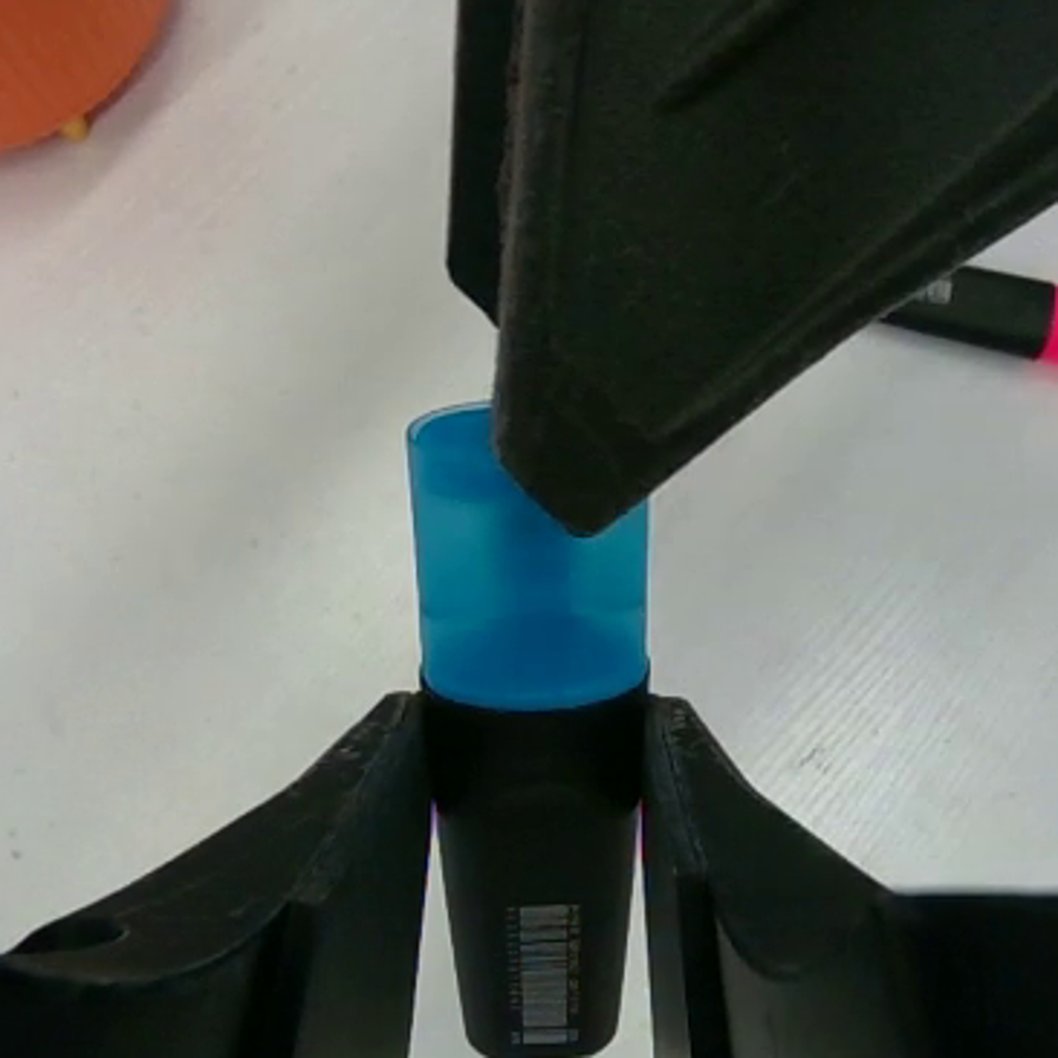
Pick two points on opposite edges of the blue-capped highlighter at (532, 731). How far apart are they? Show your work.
True size ≈ 2.5 cm
Edges: (425, 737), (642, 725)
Apparent size = √((642 - 425)² + (737 - 725)²) = 217 px
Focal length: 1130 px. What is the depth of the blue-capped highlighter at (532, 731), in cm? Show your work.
Depth = focal length × true size / apparent size = 1130 × 2.5 / 217 = 13.0 cm
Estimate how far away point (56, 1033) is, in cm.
4.7
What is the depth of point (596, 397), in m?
0.090
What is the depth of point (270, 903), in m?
0.081
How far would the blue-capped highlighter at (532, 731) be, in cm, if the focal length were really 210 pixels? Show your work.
Depth = focal length × true size / apparent size = 210 × 2.5 / 217 = 2.4 cm
